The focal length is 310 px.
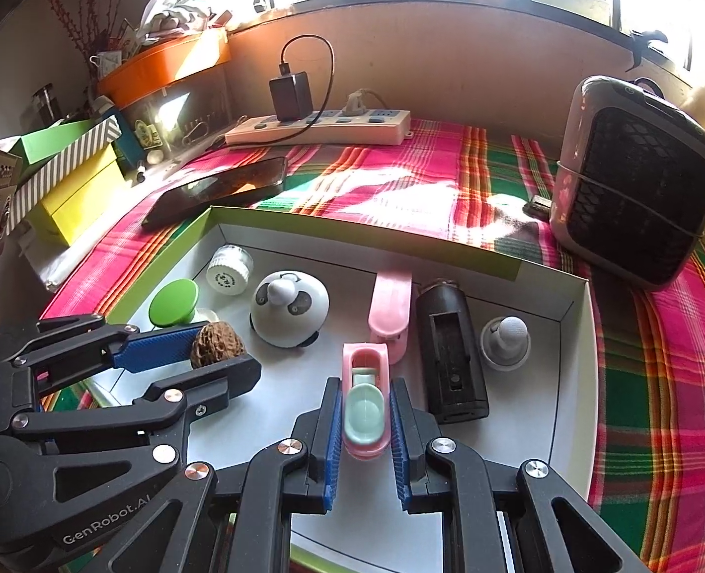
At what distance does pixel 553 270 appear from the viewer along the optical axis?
0.126m

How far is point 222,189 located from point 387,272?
0.686 feet

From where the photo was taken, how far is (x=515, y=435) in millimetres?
108

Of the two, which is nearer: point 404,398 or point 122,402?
point 404,398

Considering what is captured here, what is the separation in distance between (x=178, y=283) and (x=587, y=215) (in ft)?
0.828

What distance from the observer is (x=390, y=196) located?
243 mm

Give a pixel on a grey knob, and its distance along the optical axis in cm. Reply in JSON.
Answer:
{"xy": [506, 343], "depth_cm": 11.6}

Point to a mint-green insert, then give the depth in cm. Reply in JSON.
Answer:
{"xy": [364, 410], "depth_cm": 10.1}

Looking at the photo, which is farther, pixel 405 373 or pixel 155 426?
pixel 405 373

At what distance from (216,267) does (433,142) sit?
28.7cm

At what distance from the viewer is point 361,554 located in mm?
84

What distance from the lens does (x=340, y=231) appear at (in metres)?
0.168

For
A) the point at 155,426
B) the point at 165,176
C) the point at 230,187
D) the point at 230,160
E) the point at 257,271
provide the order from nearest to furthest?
the point at 155,426 < the point at 257,271 < the point at 230,187 < the point at 230,160 < the point at 165,176

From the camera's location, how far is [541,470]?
5.8 cm

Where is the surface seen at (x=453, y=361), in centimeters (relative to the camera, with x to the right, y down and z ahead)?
(4.1, 3.0, 11.7)

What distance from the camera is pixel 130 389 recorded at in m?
0.142

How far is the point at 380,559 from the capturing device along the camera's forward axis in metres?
0.082

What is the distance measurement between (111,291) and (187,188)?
0.145 m

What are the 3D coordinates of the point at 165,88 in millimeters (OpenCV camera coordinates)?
(-309, -335, 357)
